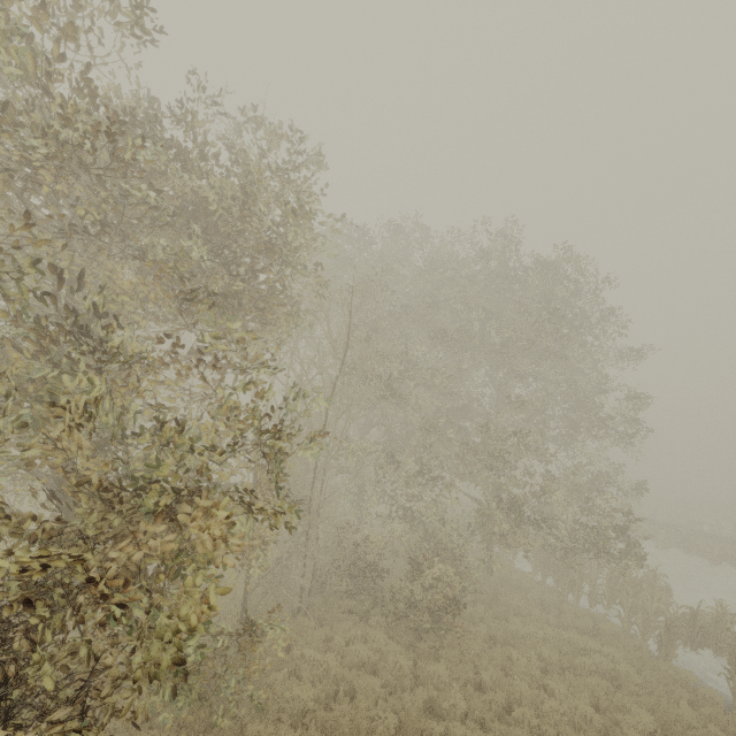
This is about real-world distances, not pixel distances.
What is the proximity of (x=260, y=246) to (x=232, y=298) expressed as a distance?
132 centimetres

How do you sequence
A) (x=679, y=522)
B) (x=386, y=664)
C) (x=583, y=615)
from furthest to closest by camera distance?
(x=679, y=522)
(x=583, y=615)
(x=386, y=664)

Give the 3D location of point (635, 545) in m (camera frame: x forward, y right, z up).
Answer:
(13.36, 9.71, -6.45)

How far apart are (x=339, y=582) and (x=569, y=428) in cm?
1236

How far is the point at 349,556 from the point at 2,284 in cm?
1160

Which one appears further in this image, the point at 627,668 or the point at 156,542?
the point at 627,668

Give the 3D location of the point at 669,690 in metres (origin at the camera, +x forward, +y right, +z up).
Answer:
(10.27, 8.43, -9.01)

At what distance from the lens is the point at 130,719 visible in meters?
4.05

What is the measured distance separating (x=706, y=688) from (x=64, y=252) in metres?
19.3

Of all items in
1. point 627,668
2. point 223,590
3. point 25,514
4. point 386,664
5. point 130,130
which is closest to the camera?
point 223,590

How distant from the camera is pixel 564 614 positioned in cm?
1318

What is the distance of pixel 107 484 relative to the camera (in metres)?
3.88

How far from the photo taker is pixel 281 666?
912 cm

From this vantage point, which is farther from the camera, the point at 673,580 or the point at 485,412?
the point at 673,580

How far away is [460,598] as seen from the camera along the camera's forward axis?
557 inches

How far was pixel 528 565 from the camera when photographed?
19.7 m

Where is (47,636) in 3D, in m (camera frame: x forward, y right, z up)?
(3.05, -2.66, -2.23)

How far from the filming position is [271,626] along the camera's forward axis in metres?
7.46

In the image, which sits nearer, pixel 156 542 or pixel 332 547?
pixel 156 542

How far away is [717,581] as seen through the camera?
71.4ft

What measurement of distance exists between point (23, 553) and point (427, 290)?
14665mm

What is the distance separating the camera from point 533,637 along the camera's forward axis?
1122 cm

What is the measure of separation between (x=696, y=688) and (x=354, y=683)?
34.5 ft
